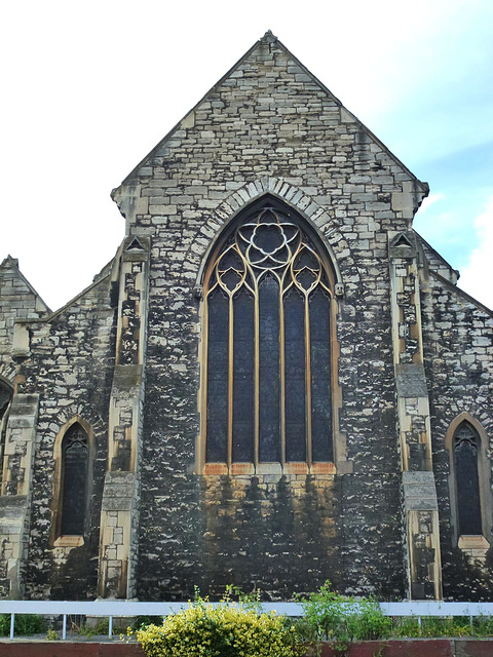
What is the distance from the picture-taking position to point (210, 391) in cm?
1647

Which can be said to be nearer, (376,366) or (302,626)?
(302,626)

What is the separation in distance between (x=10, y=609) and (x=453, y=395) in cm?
895

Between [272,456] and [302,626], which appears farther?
[272,456]

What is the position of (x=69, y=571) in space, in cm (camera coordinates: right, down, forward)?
(-328, 450, 1560)

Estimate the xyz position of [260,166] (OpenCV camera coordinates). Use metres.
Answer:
(0.29, -3.37, 17.55)

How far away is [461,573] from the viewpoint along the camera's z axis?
605 inches

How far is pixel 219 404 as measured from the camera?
16.4 m

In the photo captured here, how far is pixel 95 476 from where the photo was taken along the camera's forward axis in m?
16.2

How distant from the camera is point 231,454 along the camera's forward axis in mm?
16094

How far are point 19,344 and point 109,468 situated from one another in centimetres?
340

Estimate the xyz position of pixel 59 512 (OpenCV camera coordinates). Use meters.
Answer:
(-3.56, 3.50, 15.99)

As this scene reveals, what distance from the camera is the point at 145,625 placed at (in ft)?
42.2

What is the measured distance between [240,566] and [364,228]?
705cm

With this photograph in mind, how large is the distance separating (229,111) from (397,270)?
5.05m

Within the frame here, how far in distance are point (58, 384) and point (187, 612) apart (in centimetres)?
710

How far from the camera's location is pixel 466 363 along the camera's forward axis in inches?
652

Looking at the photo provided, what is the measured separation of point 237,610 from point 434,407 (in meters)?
6.84

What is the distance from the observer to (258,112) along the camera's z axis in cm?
1795

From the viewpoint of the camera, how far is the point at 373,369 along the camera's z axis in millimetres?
16266
